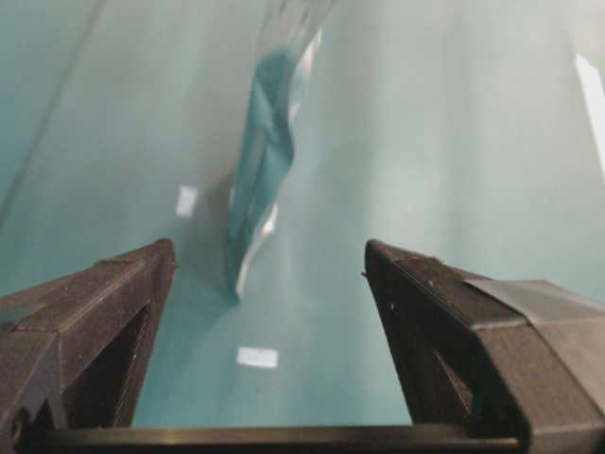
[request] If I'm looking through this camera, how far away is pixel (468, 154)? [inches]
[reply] 11.4
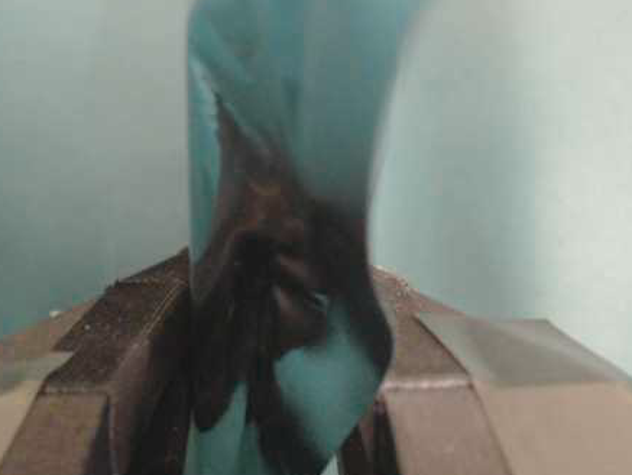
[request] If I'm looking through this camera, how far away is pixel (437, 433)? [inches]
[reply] 2.7
